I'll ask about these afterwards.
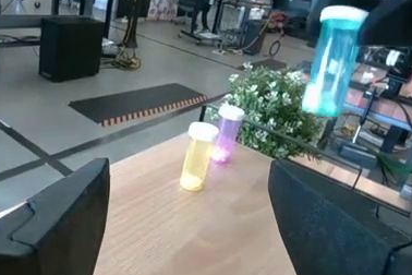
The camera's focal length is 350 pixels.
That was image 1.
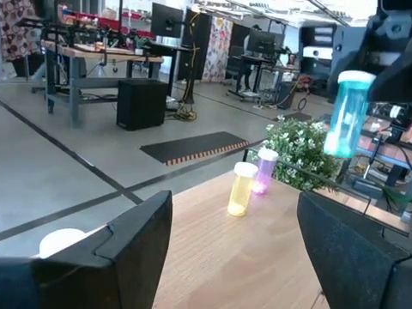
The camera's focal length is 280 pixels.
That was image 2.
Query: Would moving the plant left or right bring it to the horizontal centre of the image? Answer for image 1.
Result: left
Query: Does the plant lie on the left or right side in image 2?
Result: right
